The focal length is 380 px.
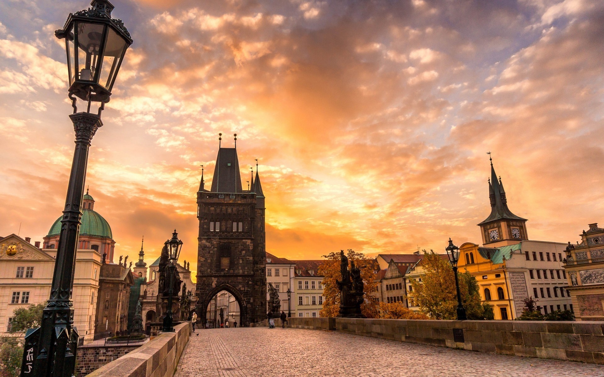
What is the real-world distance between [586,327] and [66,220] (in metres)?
9.55

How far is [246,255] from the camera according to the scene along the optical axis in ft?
190

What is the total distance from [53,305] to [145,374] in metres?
1.43

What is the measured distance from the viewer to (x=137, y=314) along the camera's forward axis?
46.0m

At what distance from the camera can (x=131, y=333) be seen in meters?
45.3

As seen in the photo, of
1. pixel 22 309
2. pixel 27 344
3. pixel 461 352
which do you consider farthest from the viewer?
pixel 22 309

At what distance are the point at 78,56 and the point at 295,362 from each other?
8.98 m

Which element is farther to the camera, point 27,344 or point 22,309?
point 22,309

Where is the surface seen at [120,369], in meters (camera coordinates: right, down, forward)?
(-1.80, 1.80, 3.76)

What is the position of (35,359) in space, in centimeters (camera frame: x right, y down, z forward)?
(-258, 166, 365)

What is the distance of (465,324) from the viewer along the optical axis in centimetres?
1112

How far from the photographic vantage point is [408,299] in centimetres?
6512

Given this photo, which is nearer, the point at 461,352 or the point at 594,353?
the point at 594,353

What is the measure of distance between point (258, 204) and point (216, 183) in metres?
8.85

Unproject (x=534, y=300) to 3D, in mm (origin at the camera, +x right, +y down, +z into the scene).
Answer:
(32726, 15864, 53375)

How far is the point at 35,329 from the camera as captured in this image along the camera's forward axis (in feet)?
12.4

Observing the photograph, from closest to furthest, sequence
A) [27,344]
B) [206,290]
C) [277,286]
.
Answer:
[27,344], [206,290], [277,286]

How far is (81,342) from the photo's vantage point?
4003 centimetres

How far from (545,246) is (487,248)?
8991mm

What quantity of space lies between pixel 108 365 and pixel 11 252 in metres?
56.5

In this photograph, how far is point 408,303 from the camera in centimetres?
6850

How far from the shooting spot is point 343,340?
16.0 metres

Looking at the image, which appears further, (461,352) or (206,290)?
(206,290)
